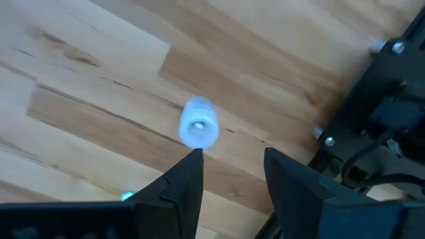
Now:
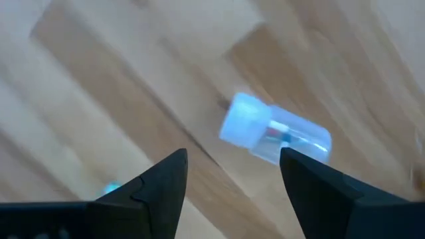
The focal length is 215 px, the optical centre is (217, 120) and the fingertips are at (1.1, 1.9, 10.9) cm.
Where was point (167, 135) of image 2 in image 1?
[150, 142]
